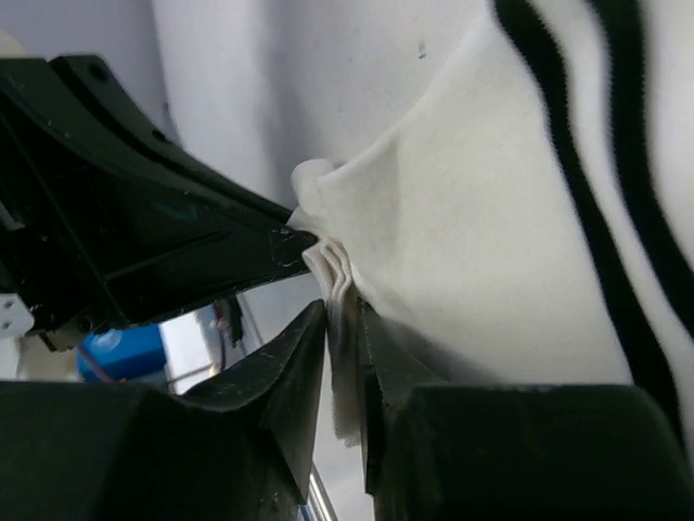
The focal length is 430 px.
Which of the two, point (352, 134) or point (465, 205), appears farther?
point (352, 134)

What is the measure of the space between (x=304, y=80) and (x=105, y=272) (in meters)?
0.100

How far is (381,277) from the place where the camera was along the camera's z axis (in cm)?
12.6

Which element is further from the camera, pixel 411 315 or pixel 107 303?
pixel 107 303

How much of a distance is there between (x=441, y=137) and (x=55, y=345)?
157mm

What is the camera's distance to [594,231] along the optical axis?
6.3cm

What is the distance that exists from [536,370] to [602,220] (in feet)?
0.110

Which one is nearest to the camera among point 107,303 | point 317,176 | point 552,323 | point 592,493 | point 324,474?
point 592,493

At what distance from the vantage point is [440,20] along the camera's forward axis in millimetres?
80

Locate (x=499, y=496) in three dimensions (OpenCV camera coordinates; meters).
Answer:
(0.010, 0.016, 0.029)

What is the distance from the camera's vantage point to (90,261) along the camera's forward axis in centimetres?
15.3

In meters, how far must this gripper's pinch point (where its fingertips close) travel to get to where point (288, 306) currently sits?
0.104

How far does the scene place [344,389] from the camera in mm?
143

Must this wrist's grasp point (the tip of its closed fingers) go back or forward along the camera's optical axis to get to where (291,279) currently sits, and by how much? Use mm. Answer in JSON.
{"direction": "forward", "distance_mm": 82}

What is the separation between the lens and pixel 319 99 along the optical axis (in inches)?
5.35

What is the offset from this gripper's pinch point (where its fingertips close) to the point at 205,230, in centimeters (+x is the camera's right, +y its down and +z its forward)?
(-5.0, -2.9, 0.7)

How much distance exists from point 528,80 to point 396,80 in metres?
0.038

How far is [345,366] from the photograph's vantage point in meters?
0.142

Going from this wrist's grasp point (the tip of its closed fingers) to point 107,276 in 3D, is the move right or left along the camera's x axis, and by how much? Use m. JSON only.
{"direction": "left", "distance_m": 0.086}

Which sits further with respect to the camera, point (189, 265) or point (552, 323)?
point (189, 265)

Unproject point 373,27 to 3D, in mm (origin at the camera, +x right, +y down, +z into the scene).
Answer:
(4, -54, 100)

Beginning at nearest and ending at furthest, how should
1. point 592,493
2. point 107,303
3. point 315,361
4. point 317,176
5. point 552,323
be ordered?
point 592,493 < point 552,323 < point 315,361 < point 317,176 < point 107,303

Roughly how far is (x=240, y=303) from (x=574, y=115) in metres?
0.386

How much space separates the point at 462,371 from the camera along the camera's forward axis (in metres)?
0.104

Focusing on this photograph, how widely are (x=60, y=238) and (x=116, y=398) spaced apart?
15.0cm

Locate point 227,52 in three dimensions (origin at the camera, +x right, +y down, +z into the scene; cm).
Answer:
(-6.6, -10.6, 21.9)

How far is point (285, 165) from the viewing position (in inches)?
7.11
